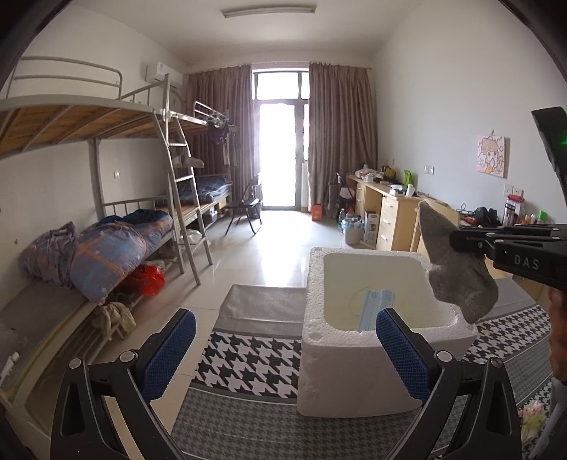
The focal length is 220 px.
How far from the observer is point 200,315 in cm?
140.8

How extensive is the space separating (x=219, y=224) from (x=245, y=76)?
8.467ft

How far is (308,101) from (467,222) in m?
3.204

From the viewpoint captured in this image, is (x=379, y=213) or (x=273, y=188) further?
(x=273, y=188)

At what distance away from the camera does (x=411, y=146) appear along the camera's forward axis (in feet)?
6.953

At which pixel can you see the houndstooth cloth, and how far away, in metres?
(248, 357), 0.309 metres

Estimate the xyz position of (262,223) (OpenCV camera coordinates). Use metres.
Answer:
(-0.344, -0.352, 3.265)

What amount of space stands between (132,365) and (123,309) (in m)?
1.551

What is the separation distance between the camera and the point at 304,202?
149.17 inches

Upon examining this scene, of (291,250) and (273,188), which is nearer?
(291,250)

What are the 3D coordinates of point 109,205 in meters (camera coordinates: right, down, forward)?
(-1.804, -0.423, 1.678)

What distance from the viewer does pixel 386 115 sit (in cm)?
266.9

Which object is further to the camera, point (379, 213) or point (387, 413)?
point (379, 213)

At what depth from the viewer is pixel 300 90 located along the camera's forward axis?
9.991ft

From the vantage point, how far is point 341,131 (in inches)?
124.90

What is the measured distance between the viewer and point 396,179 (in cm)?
264.4

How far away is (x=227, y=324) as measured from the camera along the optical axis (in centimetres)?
37.8

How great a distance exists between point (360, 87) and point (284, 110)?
4.634ft
